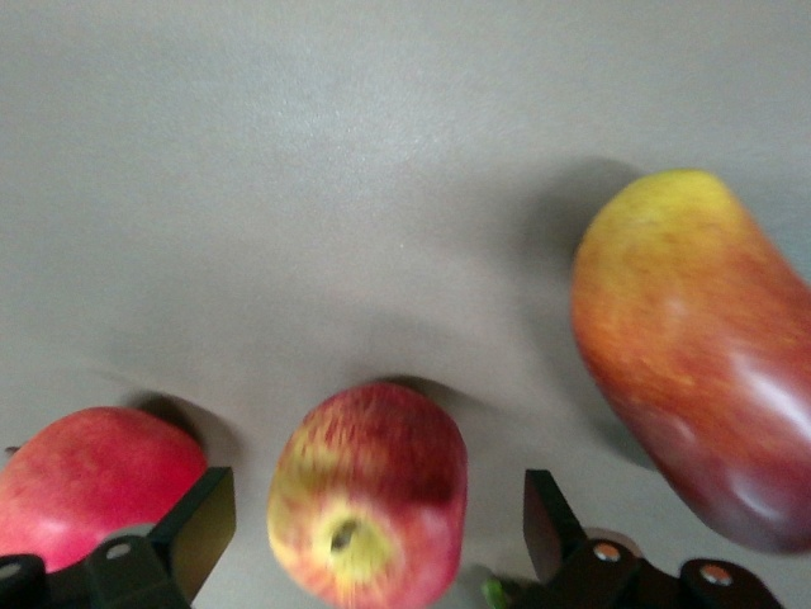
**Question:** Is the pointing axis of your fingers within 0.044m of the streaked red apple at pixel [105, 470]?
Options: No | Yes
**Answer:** No

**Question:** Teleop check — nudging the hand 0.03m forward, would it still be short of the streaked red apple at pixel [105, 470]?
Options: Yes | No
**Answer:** No

